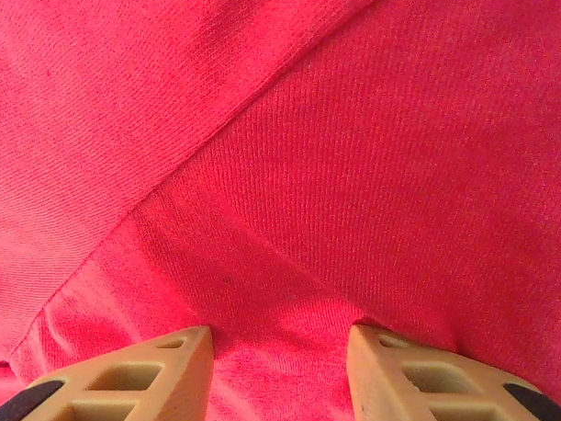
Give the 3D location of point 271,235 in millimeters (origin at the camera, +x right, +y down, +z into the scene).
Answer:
(-2, 5, 75)

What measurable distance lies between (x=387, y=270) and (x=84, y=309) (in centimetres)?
8.4

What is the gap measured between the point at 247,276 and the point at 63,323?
6.1 centimetres

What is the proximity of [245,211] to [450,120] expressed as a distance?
0.135 ft

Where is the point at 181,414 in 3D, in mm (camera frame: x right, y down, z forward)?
(-19, 39, 68)

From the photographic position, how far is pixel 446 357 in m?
0.07

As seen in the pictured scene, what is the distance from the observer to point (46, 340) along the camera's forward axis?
11.0 centimetres

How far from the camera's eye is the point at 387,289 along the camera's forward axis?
7.6 centimetres

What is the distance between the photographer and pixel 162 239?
8.2 centimetres

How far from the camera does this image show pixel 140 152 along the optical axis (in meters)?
0.07

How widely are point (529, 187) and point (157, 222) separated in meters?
0.07

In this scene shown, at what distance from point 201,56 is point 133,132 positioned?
0.071 ft

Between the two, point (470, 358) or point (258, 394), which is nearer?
point (470, 358)

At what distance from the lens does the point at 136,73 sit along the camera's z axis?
6.8 cm

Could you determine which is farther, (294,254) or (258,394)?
(258,394)

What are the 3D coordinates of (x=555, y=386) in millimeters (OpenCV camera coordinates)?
(57, 36, 74)

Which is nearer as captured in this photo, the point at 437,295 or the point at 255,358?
the point at 437,295

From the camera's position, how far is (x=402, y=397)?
60mm

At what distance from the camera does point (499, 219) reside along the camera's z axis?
0.224 feet

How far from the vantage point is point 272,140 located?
0.217 ft

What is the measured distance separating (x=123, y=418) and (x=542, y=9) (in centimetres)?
9.1
